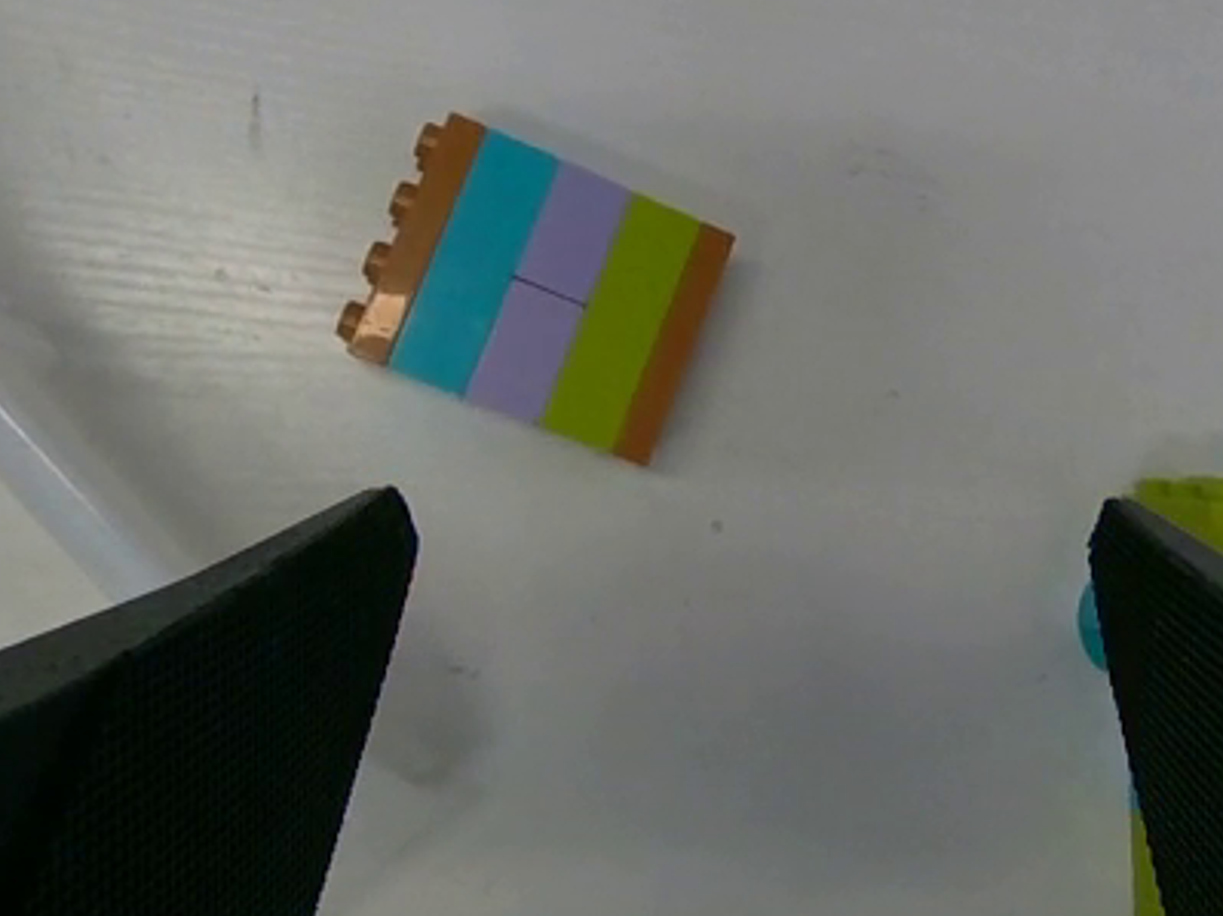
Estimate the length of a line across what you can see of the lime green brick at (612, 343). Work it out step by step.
Actual size ≈ 6.3 cm
Opposite edges: (575, 439), (667, 206)
Size in pixels = √((667 - 575)² + (439 - 206)²) = 251 px
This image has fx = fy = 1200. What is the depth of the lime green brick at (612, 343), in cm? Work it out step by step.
Distance from the camera = focal length · actual size / size in pixels = 1200 · 6.3 / 251 = 30.1 cm
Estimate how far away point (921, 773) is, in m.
0.346
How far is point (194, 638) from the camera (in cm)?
9.8
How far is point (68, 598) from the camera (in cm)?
28.9
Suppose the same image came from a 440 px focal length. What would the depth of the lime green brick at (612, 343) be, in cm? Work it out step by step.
Distance from the camera = focal length · actual size / size in pixels = 440 · 6.3 / 251 = 11.0 cm
